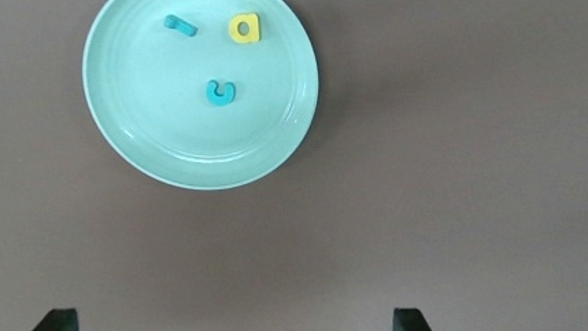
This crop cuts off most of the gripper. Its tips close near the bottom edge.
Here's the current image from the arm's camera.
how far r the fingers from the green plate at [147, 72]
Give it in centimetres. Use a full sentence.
The green plate is located 32.8 cm from the end effector's fingertips.
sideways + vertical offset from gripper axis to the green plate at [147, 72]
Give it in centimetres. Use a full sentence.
To center the green plate at [147, 72] on the tool axis, the gripper moves 9.8 cm left and 7.6 cm up.
